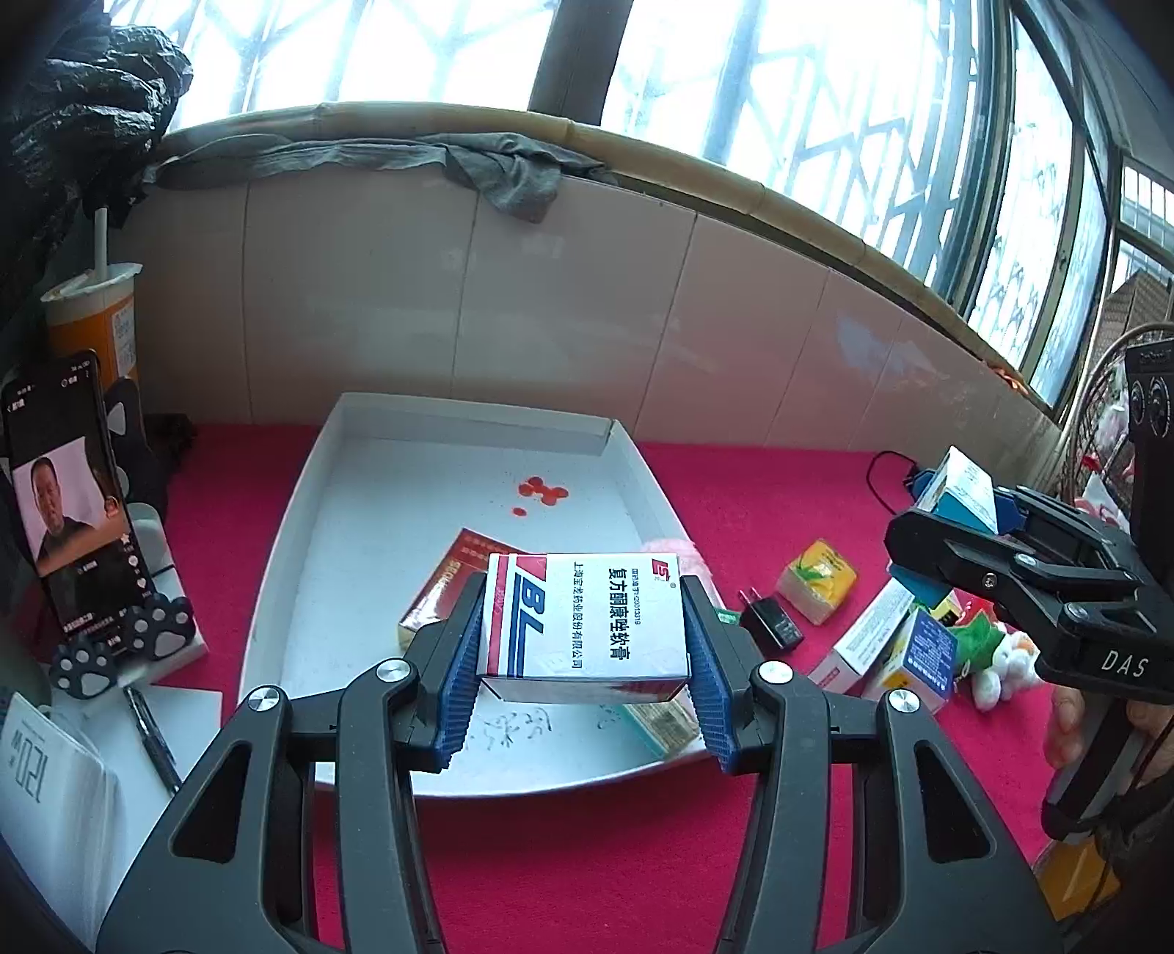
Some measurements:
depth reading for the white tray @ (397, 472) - 341 mm.
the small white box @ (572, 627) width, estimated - 47 mm.
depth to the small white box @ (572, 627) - 99 mm.
